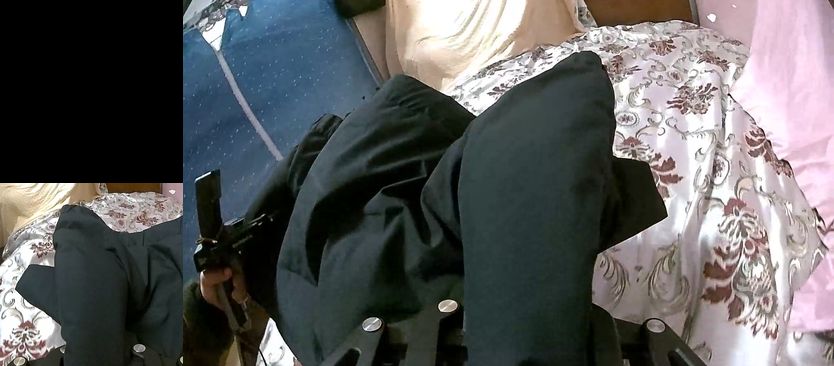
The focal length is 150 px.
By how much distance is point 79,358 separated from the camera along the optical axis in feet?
0.20

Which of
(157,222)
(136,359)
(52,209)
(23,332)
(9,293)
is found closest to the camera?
(136,359)

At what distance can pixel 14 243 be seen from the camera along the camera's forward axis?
67.6 centimetres

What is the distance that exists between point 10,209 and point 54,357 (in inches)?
47.21

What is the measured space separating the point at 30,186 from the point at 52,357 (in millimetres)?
1257

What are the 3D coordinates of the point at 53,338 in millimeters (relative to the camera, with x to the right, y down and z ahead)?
(-81, 133, 292)

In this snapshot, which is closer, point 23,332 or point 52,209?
point 23,332

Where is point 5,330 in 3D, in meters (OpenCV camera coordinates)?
(-0.205, 0.129, 0.303)

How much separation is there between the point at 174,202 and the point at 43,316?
4.703ft

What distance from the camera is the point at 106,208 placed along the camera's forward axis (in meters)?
1.07

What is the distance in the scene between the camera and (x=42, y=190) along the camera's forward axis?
3.370 feet

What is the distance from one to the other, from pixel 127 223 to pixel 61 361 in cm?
81.3

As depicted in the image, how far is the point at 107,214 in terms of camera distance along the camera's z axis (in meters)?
0.96

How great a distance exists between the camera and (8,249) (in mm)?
718

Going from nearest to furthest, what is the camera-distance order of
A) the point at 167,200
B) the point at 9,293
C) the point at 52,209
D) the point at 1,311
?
the point at 1,311
the point at 9,293
the point at 52,209
the point at 167,200

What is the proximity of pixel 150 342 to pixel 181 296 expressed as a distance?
5.1 centimetres

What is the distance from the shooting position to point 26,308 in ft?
1.19

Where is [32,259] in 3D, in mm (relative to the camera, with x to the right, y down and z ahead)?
(-208, -52, 507)

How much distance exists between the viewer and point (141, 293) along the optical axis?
0.13 metres

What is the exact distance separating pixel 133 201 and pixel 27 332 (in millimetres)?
1346

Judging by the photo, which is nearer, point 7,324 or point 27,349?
point 27,349

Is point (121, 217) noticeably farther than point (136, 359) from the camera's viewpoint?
Yes

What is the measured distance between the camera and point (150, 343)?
0.11 metres
